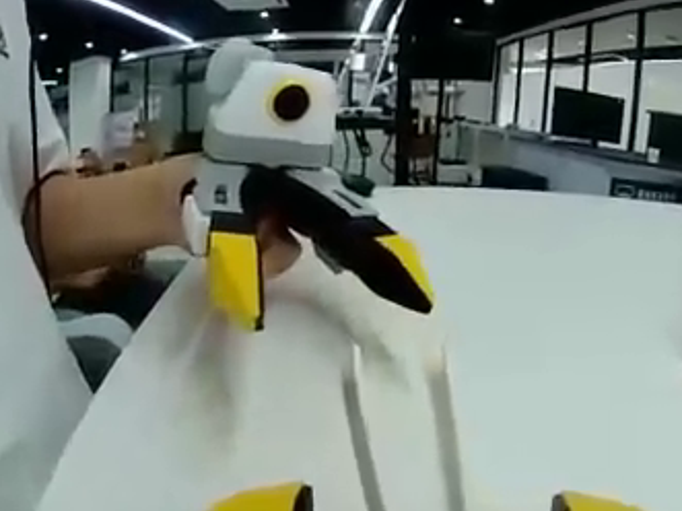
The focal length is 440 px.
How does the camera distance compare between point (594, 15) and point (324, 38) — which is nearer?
point (594, 15)

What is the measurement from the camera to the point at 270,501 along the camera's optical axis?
91 mm

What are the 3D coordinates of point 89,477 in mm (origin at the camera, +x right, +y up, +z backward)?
(-111, -87, -143)

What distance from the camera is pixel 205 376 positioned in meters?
0.215

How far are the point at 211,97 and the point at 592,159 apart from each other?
7.549ft

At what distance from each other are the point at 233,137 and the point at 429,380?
17.6 cm

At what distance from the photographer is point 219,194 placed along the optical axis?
0.820ft

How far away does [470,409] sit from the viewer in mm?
183

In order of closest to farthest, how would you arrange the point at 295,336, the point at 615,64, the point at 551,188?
the point at 295,336 < the point at 551,188 < the point at 615,64

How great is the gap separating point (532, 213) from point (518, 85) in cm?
572.2

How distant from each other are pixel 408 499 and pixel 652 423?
0.125 m

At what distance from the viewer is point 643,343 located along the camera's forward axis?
225mm

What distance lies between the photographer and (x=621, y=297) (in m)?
0.291

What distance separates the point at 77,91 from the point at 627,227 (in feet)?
21.501

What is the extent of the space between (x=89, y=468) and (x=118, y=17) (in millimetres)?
6027

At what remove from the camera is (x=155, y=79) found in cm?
515.2

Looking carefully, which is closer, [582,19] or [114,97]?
[582,19]

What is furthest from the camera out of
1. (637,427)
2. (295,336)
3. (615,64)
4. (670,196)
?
(615,64)

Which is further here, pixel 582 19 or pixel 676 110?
pixel 582 19

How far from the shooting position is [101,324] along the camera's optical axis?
17.65 inches

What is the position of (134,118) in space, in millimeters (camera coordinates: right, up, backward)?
(-2904, 1907, -5313)

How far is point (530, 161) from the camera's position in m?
2.731

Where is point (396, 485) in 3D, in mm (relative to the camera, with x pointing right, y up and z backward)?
(18, -84, -143)
